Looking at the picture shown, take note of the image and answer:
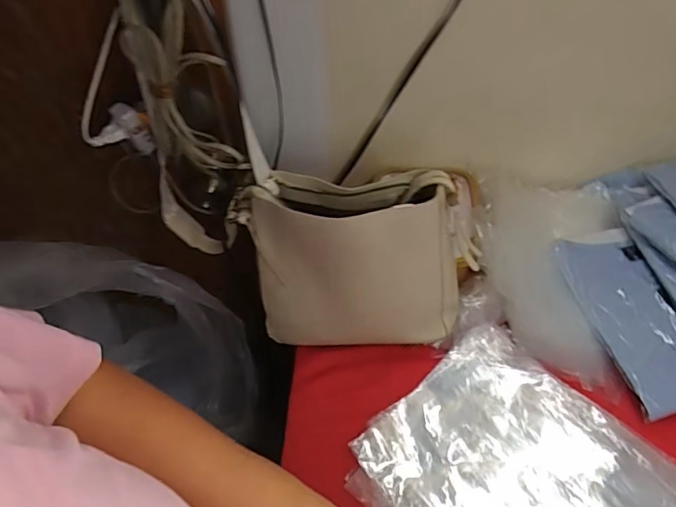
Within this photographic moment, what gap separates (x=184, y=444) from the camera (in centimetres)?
37.7

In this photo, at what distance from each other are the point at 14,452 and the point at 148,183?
0.639 m

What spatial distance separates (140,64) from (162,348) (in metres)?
0.531

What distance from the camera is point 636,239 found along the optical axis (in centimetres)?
71.2

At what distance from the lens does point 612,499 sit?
53.3 cm

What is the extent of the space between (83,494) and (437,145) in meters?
0.817

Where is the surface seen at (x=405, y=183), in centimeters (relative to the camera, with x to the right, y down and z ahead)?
(8.4, -8.5, 61.2)

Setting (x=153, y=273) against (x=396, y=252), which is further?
(x=153, y=273)

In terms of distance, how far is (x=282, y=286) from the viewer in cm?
64.7

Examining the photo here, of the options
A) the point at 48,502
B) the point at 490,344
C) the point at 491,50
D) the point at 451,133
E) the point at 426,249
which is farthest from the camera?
the point at 451,133

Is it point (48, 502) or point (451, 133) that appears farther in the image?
point (451, 133)

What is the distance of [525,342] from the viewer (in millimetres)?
649

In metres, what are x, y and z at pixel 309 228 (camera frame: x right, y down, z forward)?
(-0.032, -0.029, 0.566)

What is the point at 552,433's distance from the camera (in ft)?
1.944

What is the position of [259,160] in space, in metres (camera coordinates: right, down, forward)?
(-0.101, -0.121, 0.656)

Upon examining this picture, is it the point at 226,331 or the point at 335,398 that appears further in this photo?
the point at 226,331

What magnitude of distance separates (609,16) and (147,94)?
25.65 inches

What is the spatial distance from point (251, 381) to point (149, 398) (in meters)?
0.514

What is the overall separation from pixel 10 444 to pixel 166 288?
24.99 inches

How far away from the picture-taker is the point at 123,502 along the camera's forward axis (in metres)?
0.235

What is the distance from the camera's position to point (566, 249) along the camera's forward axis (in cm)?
71.4

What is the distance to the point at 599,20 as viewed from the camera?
2.376 ft

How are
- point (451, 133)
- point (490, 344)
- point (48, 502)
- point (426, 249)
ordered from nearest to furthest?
point (48, 502)
point (426, 249)
point (490, 344)
point (451, 133)
